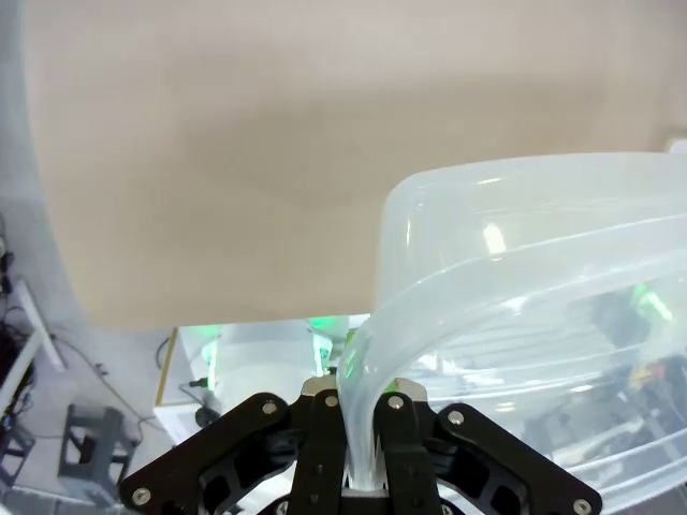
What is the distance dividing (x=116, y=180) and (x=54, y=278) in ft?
4.533

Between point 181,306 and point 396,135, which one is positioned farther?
point 181,306

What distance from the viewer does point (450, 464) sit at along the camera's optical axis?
0.324 ft

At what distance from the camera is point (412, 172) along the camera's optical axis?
1.014 feet

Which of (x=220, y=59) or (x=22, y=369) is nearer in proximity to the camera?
(x=220, y=59)

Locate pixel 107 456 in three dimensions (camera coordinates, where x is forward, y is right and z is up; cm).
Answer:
(144.0, -111.4, -91.4)

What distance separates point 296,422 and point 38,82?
0.318 metres

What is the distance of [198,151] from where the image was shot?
0.899ft

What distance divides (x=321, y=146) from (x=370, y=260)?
0.112 meters

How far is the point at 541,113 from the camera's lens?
29.5 cm

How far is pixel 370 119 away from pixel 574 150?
0.204 meters

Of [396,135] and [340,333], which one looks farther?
[340,333]

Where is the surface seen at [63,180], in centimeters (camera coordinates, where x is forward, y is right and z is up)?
(26.2, -23.4, 6.9)

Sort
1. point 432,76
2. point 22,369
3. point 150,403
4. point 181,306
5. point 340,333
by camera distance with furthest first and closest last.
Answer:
point 150,403 → point 22,369 → point 340,333 → point 181,306 → point 432,76

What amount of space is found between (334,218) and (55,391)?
79.75 inches

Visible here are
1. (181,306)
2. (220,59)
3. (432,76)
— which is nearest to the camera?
(220,59)

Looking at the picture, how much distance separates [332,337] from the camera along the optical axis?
21.78 inches

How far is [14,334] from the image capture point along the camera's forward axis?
1.335 m

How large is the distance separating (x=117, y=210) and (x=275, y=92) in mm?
162

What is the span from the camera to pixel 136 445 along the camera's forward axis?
1.794 metres

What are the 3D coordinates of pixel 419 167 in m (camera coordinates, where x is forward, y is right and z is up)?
(0.308, 0.062, 0.078)

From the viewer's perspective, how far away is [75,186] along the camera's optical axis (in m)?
0.266

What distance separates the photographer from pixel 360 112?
0.279 meters
